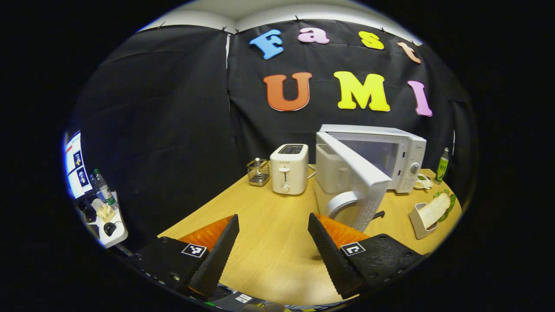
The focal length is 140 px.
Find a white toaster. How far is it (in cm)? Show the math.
Pixel: (289, 156)
Edges: (271, 169), (308, 169)
Span in pixels = 308 - 271 = 37 px
Physical span: about 12.5 cm
Distance from the camera = focal length * physical span / span in pixels = 140 * 12.5 / 37 = 47.3 cm
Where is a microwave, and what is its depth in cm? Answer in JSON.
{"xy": [392, 148], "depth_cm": 37.0}
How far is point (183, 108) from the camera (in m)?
0.594
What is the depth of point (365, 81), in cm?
58.0
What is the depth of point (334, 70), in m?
0.624
